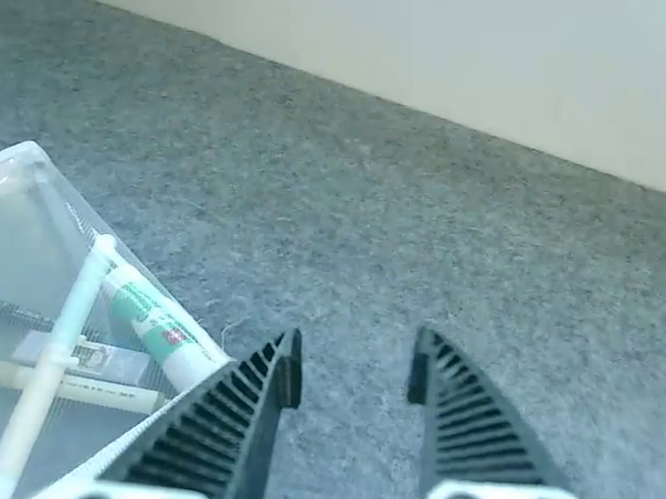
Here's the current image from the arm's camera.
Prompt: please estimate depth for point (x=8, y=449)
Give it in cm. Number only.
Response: 19.9

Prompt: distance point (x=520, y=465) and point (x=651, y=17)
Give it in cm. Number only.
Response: 41.7

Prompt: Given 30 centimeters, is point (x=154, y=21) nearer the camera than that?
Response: no

